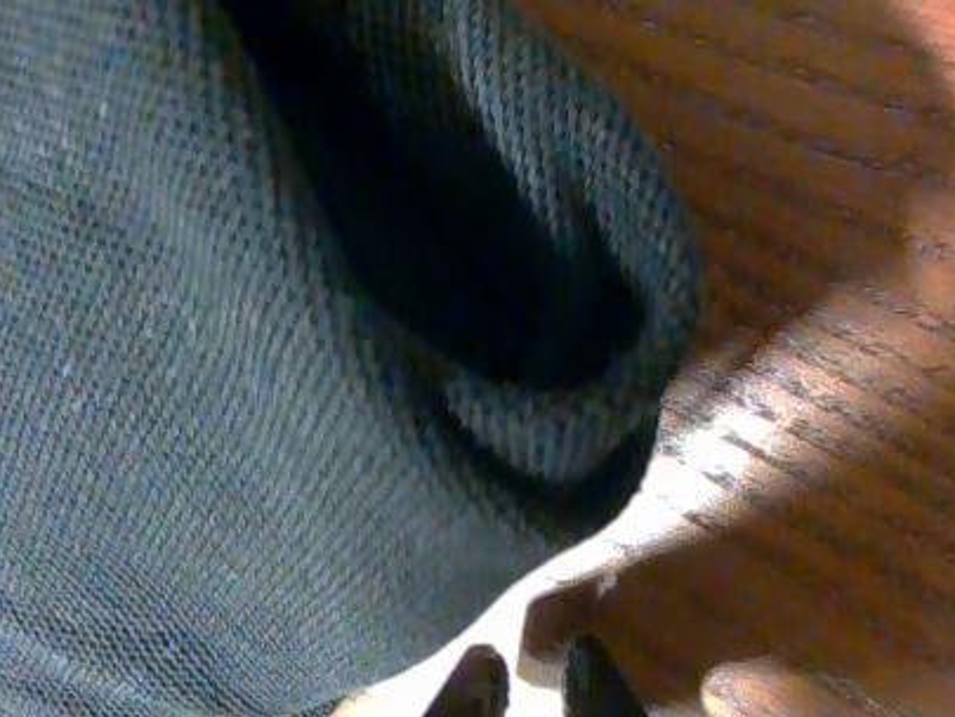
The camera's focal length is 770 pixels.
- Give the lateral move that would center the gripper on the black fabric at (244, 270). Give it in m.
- 0.028 m to the left
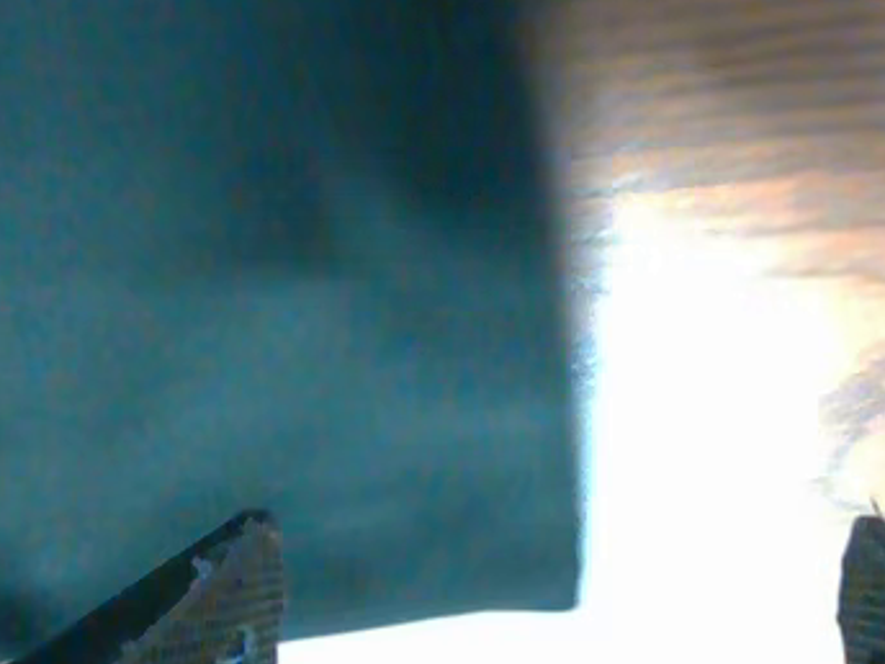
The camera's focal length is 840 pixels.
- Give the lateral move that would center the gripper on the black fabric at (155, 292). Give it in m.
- 0.082 m to the left
